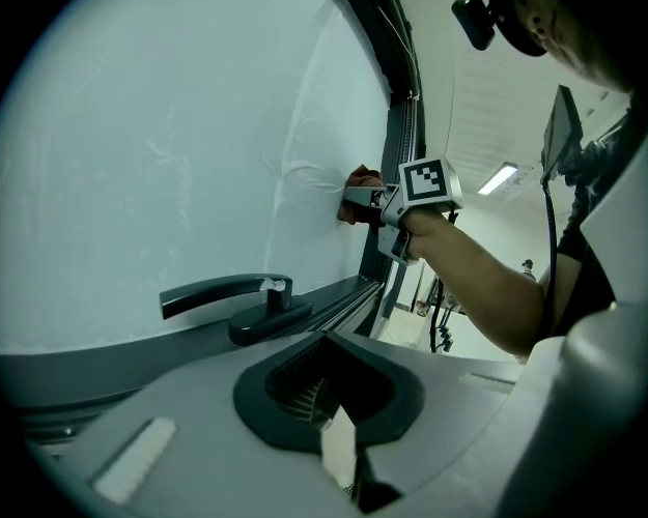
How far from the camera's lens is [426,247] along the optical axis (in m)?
0.202

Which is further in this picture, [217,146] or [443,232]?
[443,232]

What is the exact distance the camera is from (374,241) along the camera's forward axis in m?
0.508

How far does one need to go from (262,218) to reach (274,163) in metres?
0.067

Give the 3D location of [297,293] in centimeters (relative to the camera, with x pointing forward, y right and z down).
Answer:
(26.9, -4.7, 6.1)

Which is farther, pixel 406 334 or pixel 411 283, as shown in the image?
pixel 411 283

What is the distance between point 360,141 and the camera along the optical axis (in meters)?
0.320

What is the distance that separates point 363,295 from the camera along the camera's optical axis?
0.368 metres

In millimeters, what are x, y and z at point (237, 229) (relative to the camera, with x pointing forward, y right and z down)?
(151, -90, -31)

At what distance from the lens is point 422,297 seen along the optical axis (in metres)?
2.872

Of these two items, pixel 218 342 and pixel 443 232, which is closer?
pixel 218 342

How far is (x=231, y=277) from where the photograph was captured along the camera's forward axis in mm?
120

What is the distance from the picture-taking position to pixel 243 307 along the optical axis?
175 mm

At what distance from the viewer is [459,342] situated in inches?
37.42

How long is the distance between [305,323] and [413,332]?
249.2 cm

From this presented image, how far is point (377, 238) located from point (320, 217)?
297 millimetres

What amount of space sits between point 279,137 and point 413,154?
21.96 inches

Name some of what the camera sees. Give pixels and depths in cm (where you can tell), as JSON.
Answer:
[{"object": "black window handle", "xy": [223, 288]}, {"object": "cloth", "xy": [359, 180], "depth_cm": 27.8}]
